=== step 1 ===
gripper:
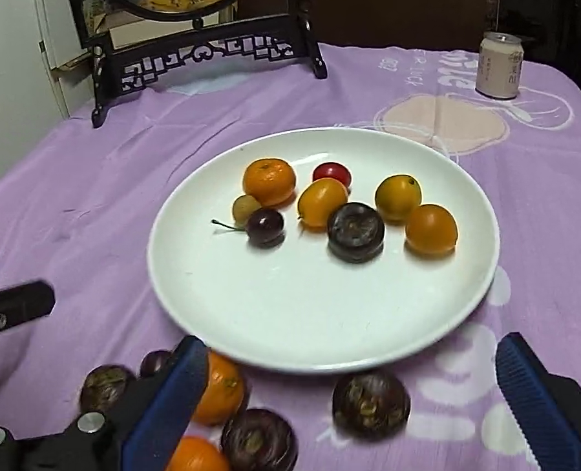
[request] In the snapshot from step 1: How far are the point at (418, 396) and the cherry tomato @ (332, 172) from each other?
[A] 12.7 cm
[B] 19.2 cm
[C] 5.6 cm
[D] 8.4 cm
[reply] B
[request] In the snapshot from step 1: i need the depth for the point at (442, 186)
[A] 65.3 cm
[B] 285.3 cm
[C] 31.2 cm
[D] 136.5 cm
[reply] C
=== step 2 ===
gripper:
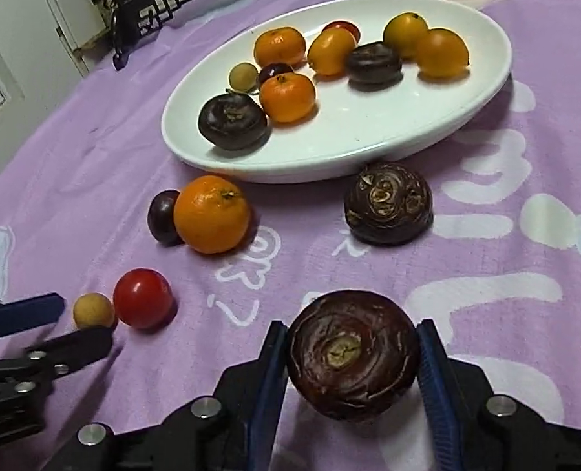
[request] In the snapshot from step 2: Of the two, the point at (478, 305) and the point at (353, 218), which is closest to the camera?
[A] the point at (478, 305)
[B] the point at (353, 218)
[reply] A
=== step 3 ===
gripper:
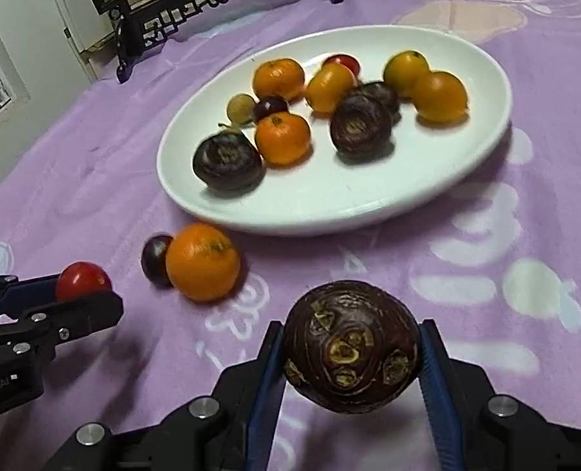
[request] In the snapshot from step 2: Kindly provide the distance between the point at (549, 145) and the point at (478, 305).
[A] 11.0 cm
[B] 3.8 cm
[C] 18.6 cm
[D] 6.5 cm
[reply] A
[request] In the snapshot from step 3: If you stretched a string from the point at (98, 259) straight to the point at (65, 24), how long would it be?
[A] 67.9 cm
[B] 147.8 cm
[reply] B
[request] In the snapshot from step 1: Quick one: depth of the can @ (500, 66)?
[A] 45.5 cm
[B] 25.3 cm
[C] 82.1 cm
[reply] A
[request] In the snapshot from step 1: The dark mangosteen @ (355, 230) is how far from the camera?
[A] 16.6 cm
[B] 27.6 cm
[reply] B
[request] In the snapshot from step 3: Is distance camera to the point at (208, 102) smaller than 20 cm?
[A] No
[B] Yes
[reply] A
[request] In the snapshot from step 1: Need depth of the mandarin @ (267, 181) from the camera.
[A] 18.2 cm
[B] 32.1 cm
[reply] B
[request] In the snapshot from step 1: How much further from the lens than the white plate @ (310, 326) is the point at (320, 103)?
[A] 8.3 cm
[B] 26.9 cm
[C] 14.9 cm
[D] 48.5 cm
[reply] B
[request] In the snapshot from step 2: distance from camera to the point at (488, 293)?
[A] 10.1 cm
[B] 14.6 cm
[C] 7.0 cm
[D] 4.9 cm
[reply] B
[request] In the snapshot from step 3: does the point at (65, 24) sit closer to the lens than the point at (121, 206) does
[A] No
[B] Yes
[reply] A
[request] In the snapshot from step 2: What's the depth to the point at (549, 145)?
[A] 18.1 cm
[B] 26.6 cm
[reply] A
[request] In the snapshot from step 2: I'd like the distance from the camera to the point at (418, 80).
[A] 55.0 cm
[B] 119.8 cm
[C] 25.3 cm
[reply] C
